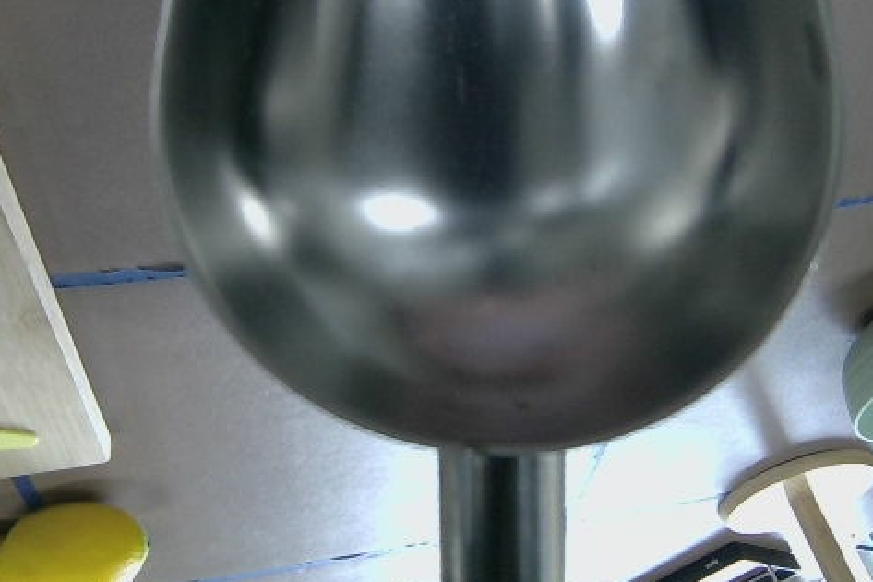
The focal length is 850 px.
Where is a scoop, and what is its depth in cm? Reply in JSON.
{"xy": [499, 100], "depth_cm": 10.3}
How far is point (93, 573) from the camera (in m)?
0.52
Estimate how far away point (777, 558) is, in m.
0.92
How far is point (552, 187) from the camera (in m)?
0.10
